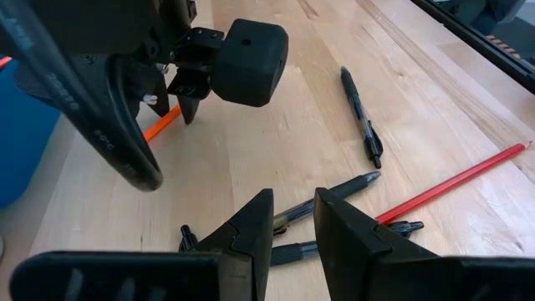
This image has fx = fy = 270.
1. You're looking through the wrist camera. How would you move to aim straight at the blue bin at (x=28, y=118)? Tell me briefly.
Adjust 20.8 cm left and 0.7 cm up.
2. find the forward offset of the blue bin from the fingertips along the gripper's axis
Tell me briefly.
About 11.9 cm.
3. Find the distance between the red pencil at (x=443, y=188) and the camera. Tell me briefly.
Maybe 20.8 cm.
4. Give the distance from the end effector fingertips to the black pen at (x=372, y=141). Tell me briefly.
14.8 cm from the fingertips.
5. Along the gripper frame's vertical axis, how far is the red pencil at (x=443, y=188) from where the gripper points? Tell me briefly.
It's 4.1 cm down in the gripper's frame.
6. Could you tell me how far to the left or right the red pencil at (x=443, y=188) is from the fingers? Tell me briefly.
12.4 cm right, roughly.
